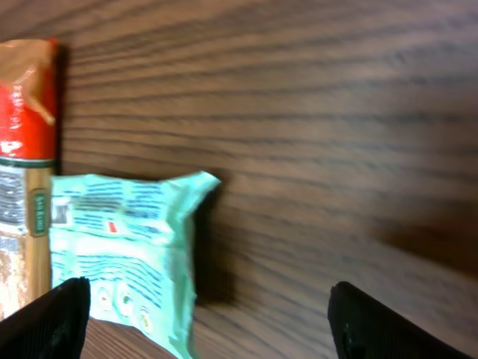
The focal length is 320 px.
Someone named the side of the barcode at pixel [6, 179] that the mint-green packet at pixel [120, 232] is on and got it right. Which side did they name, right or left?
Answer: Right.
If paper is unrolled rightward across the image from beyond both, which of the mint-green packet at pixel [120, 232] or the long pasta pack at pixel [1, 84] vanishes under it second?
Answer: The mint-green packet.
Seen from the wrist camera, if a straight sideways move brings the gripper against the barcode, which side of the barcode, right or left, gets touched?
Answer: Right.
